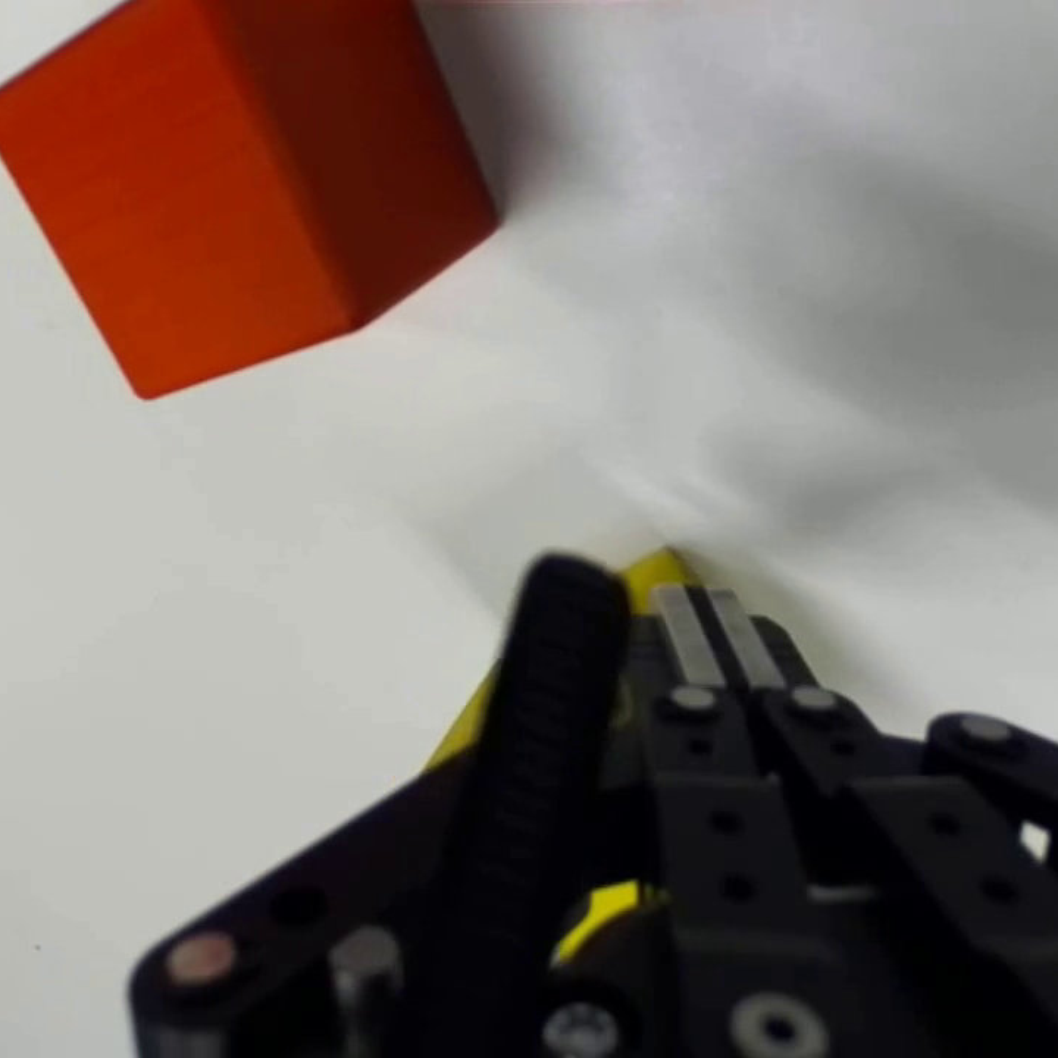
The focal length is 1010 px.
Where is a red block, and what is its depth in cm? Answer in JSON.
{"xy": [228, 137], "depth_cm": 13.5}
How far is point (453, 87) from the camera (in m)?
0.171
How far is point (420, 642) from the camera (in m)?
0.246
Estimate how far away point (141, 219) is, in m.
0.148
